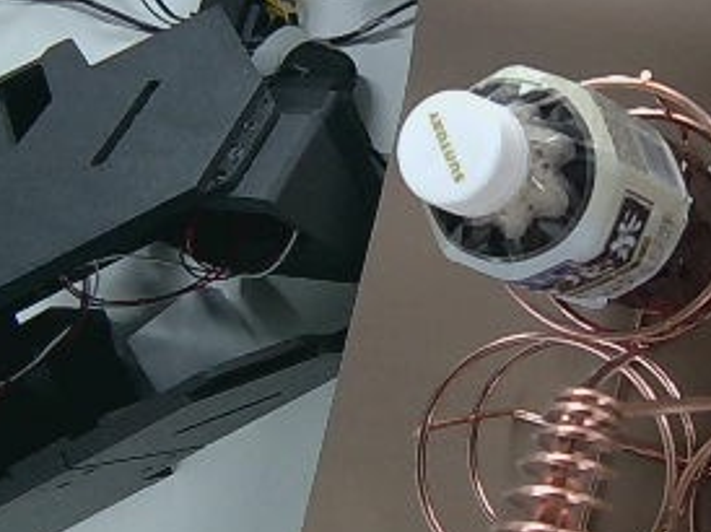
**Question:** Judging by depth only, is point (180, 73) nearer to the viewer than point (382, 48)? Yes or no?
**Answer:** Yes

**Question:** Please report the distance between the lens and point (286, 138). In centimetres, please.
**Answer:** 52.9 cm

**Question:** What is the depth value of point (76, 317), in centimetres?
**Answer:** 64.9 cm

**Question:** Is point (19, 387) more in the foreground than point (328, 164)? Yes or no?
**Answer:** No

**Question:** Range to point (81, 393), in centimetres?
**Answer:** 64.4 cm

